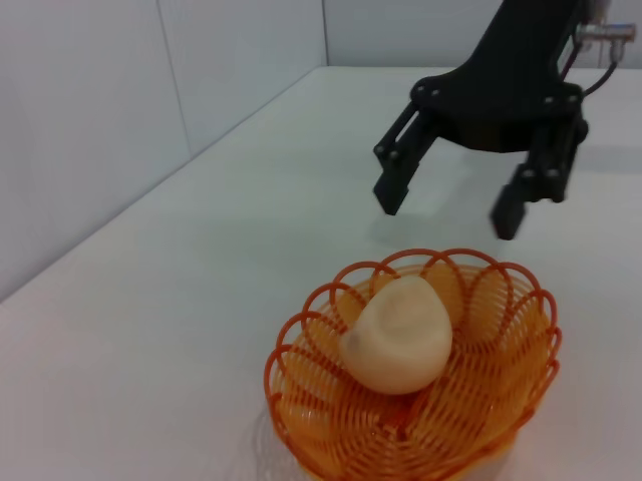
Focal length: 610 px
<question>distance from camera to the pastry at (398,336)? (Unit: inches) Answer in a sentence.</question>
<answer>The estimated depth of the pastry at (398,336) from the camera is 11.3 inches.</answer>
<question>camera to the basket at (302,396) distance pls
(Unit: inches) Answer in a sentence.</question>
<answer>The basket at (302,396) appears at a camera distance of 11.4 inches.</answer>
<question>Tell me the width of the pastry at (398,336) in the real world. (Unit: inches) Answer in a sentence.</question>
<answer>The pastry at (398,336) measures 1.9 inches across.</answer>
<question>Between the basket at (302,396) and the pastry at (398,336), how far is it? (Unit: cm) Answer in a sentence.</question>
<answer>From the pastry at (398,336) to the basket at (302,396) it is 5.4 centimeters.</answer>
